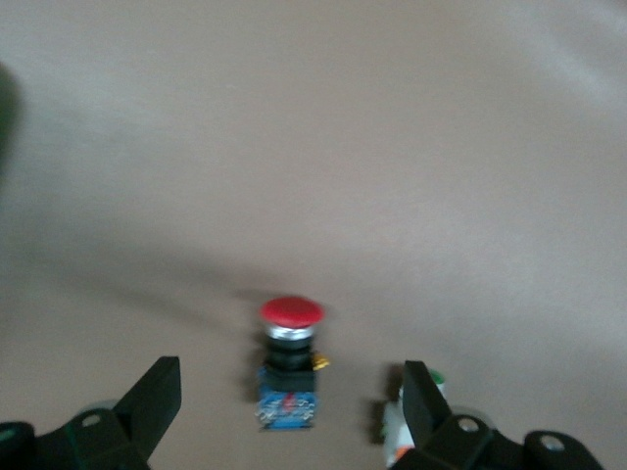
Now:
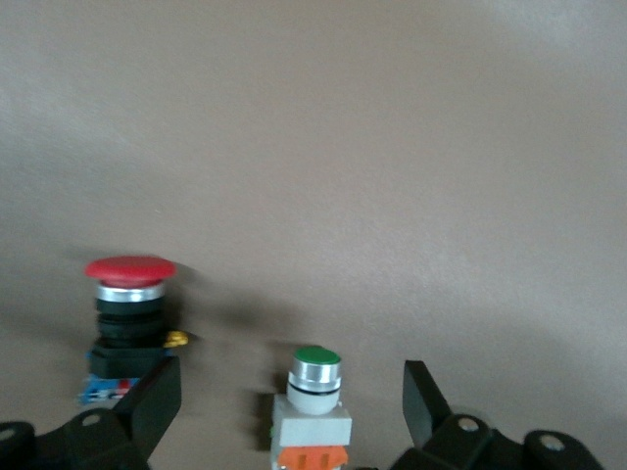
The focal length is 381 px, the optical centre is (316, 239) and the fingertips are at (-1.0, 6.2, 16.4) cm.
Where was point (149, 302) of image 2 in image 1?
[307, 338]
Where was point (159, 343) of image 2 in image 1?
[311, 366]
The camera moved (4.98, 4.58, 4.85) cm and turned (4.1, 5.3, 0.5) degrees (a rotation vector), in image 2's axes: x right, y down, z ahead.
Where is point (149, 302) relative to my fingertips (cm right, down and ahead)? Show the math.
Same point in image 1: (307, 338)
Lens distortion: small
Without the rotation = (307, 338) rotated by (-4.1, -5.3, -0.5) degrees = (272, 369)
Shift in x = 272 - 149 = 123 px
Pixels from centre = 272 - 316 = -44 px
Depth = (focal length * move right - pixels from centre * move ahead) / shift = (381 * 4.98 - (-44) * 4.85) / 123 = (1897.38 - (-213.4)) / 123 = 2110.78 / 123 = 17.2 cm
Right of the camera = (x - centre x) * depth / focal length = (149 - 316) * 17.2 / 381 = -7.5 cm
Down from the camera = (y - centre y) * depth / focal length = (302 - 239) * 17.2 / 381 = 2.8 cm
Offset = (right, down, depth) - fingertips = (-7.5, 2.8, 17.2) - (-1.0, 6.2, 16.4) = (-6.5, -3.4, 0.8) cm
If I closed now, would that point be between the fingertips? no
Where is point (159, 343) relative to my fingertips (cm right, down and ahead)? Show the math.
Same point in image 1: (311, 366)
Lens distortion: small
Without the rotation = (311, 366) rotated by (-4.1, -5.3, -0.5) degrees = (276, 398)
Shift in x = 276 - 159 = 117 px
Pixels from centre = 276 - 316 = -40 px
Depth = (focal length * move right - pixels from centre * move ahead) / shift = (381 * 4.98 - (-40) * 4.85) / 117 = (1897.38 - (-194)) / 117 = 2091.38 / 117 = 17.9 cm
Right of the camera = (x - centre x) * depth / focal length = (159 - 316) * 17.9 / 381 = -7.4 cm
Down from the camera = (y - centre y) * depth / focal length = (343 - 239) * 17.9 / 381 = 4.9 cm
Offset = (right, down, depth) - fingertips = (-7.4, 4.9, 17.9) - (-1.0, 6.2, 16.4) = (-6.4, -1.3, 1.5) cm
If I closed now, would that point be between the fingertips? no
